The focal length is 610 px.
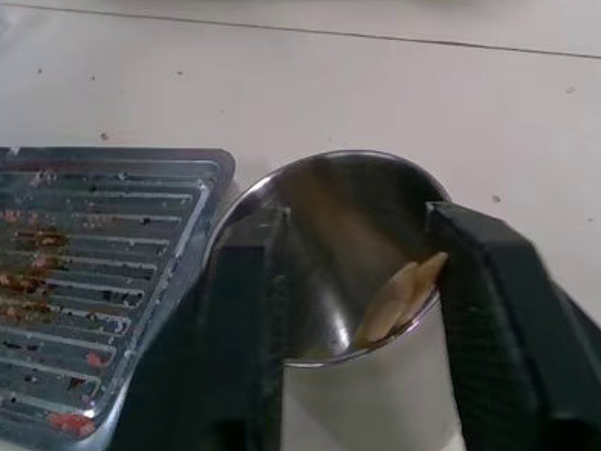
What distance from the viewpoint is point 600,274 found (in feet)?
0.665

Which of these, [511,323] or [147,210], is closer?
[511,323]

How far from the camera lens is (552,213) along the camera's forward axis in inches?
8.84

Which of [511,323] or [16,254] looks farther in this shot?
[16,254]

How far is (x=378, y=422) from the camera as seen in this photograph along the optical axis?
147 mm

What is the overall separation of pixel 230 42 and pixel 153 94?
60mm

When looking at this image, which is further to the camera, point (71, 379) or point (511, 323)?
point (71, 379)

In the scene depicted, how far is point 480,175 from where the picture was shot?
248 millimetres

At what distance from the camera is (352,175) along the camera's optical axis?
6.21 inches

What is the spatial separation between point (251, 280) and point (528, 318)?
0.106 ft

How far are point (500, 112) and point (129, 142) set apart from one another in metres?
0.200

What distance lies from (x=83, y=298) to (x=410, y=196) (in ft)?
0.563

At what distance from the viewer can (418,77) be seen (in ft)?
0.991

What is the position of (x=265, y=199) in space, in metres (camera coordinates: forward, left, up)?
(0.160, 0.009, 0.007)

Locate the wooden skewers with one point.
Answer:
(401,292)

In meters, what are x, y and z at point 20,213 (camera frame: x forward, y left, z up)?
(0.319, 0.145, 0.007)

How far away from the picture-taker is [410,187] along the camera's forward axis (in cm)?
14.8

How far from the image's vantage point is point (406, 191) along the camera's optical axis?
0.492 feet
